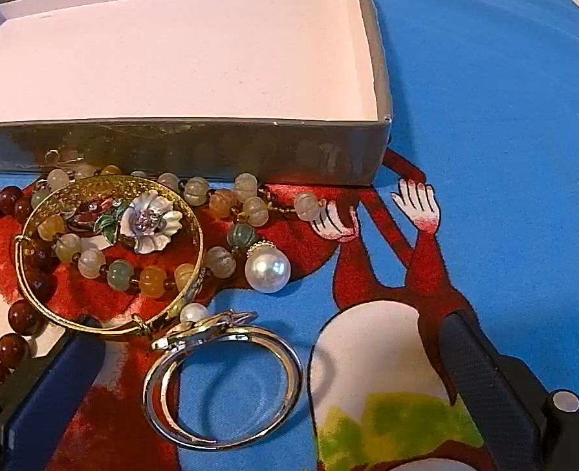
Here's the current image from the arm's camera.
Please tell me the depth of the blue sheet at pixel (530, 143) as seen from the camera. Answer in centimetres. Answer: Maybe 16.3 centimetres.
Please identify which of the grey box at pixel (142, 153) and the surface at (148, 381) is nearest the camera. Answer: Closer: the surface at (148, 381)
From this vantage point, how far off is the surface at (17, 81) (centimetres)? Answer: Roughly 18.3 centimetres from the viewpoint.
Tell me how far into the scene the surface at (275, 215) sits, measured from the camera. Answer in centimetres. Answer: 13.7 centimetres, roughly.
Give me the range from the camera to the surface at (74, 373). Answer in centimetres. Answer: Around 8.7 centimetres.
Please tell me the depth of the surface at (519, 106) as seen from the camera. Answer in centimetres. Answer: It's about 17.7 centimetres away.
